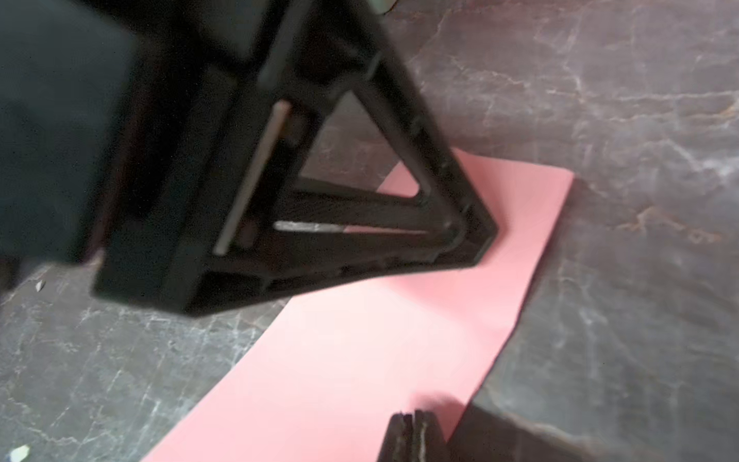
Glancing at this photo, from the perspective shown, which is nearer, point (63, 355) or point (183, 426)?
point (183, 426)

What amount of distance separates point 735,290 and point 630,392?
0.041m

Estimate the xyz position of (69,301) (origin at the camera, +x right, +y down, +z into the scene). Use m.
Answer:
(-0.141, 0.032, 0.183)

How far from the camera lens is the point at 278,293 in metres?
0.078

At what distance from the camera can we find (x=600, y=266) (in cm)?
10.0

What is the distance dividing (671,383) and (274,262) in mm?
102

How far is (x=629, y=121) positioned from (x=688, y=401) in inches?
3.59

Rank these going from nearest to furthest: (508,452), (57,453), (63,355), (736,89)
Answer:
(508,452) < (736,89) < (57,453) < (63,355)

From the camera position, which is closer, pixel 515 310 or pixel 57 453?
pixel 515 310

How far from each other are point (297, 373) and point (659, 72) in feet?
0.568

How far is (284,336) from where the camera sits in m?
0.130

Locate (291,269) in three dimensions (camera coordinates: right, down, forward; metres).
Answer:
(-0.016, 0.008, 0.075)

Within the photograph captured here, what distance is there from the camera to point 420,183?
8.5cm

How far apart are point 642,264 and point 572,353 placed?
0.034 metres

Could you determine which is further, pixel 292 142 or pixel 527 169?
pixel 527 169

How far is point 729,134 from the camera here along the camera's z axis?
10.4 cm

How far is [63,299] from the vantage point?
0.185 m

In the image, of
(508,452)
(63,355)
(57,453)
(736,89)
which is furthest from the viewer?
(63,355)

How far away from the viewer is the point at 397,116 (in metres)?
0.071

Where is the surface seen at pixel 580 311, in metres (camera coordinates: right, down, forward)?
(0.063, 0.023, 0.097)

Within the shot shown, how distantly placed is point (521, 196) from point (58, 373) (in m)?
0.201

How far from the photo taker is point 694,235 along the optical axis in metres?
0.094

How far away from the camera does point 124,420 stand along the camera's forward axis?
0.453 feet
